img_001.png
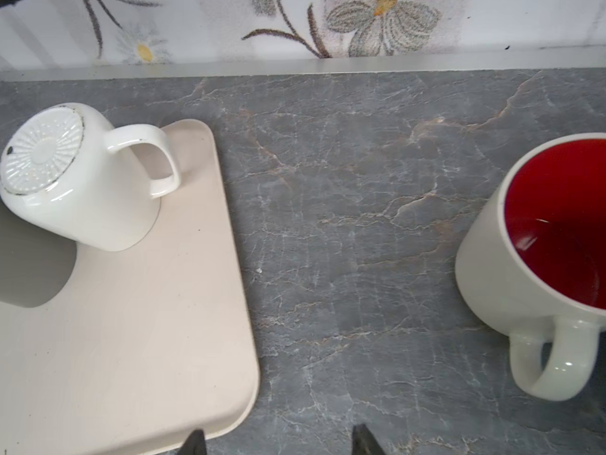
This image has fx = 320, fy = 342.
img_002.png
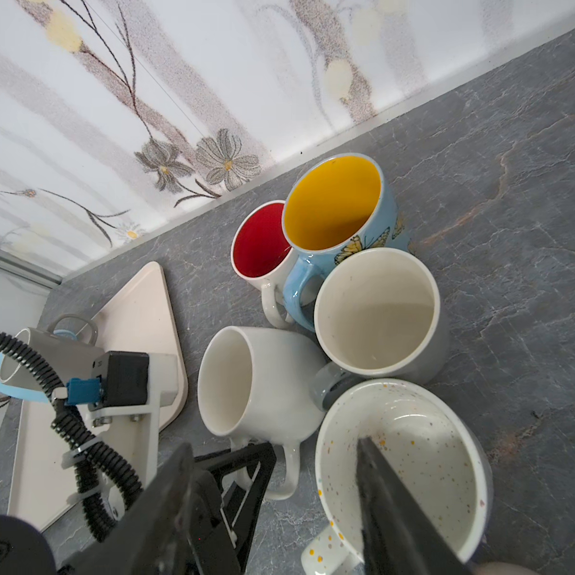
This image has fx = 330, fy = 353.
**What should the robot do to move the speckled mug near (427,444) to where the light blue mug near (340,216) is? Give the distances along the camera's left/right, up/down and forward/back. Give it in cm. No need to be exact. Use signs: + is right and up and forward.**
[-6, 17, 5]

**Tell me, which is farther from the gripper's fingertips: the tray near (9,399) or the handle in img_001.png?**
tray

